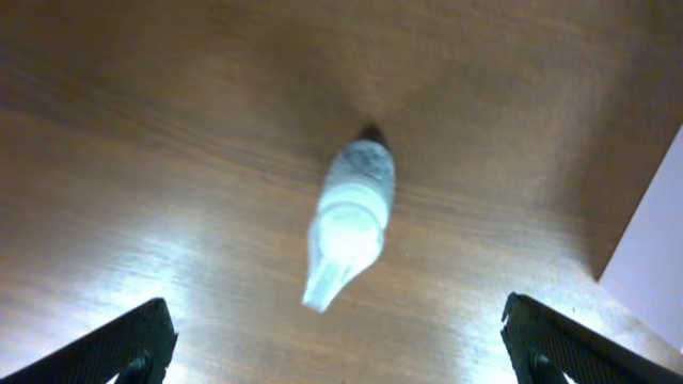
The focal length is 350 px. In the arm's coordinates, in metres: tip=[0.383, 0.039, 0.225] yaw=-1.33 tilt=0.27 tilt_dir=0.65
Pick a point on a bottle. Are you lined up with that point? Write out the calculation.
Bottle: at (349, 222)
Spot straight below the gripper: (357, 230)
Gap right in the picture ≈ -0.004 m
Gap up in the picture ≈ 0.003 m
Picture right, in the arm's axes = (cos(yaw), sin(yaw)) = (cos(-1.33), sin(-1.33)) = (0.238, -0.971)
Picture up, in the arm's axes = (-sin(yaw), cos(yaw)) = (0.971, 0.238)
Move = gap right × picture right + gap up × picture up = -0.004 × (0.238, -0.971) + 0.003 × (0.971, 0.238) = (0.002, 0.005) m
Goal = tip + move = (0.383, 0.039) + (0.002, 0.005) = (0.385, 0.044) m
Distance to move = √(0.002² + 0.005²) = 0.005 m
Lined up (within 0.02 m)? 0.005 < 0.02, so yes
